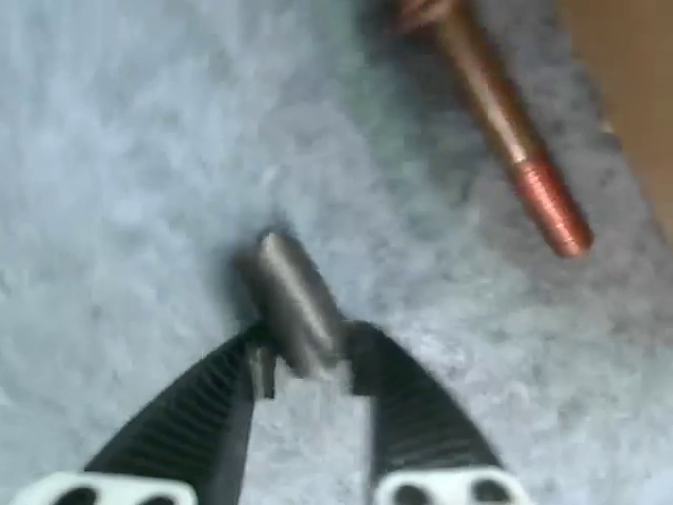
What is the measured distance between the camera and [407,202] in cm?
11.8

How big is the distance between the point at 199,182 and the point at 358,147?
0.04 m

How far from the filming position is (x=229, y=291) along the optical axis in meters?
0.12

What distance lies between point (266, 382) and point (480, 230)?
0.214 feet

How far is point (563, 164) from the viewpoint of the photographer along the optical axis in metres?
0.12

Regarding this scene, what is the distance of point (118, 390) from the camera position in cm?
12.8

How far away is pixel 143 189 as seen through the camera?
0.370 feet

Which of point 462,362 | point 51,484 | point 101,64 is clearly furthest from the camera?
point 462,362

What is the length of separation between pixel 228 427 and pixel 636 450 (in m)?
0.13

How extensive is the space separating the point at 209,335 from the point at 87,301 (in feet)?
0.10

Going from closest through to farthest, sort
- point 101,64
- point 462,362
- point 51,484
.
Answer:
1. point 51,484
2. point 101,64
3. point 462,362

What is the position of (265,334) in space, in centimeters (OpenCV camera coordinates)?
(-1.9, 2.0, 11.4)

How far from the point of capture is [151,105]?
0.11 m

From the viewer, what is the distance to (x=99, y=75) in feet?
0.34

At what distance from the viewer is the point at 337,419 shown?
0.14 metres

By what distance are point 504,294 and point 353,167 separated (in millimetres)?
53

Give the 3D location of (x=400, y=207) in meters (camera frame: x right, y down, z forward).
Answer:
(0.014, -0.011, 0.119)

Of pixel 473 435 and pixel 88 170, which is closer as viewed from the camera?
pixel 473 435

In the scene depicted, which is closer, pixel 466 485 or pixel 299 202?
pixel 466 485

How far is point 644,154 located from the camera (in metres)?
0.11

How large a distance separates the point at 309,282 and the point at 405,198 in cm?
3.2

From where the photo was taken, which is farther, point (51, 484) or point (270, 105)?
point (270, 105)

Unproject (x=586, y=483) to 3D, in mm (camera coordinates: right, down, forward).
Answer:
(76, 72, 149)
